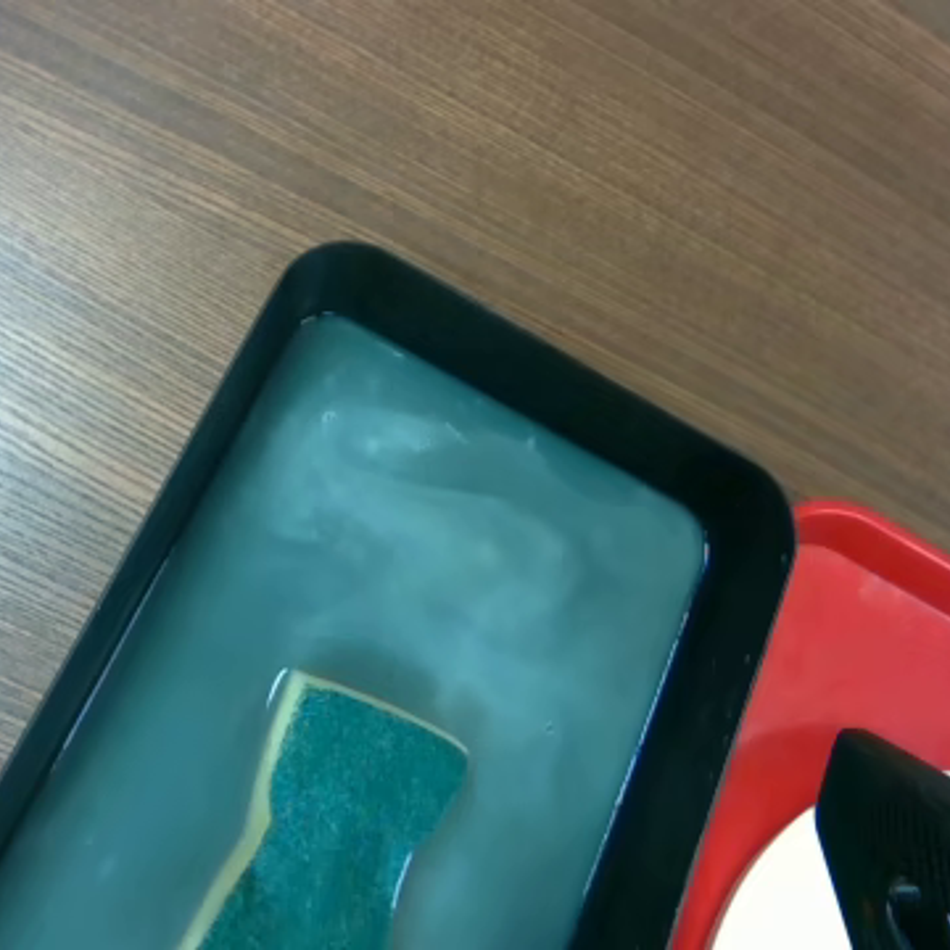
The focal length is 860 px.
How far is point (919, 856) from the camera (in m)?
0.078
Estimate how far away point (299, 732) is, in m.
0.243
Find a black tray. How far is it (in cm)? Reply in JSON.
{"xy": [349, 281], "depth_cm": 27.5}
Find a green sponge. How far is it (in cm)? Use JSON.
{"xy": [360, 766], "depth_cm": 24.3}
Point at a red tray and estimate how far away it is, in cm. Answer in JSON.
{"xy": [917, 655], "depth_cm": 32.6}
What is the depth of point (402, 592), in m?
0.285
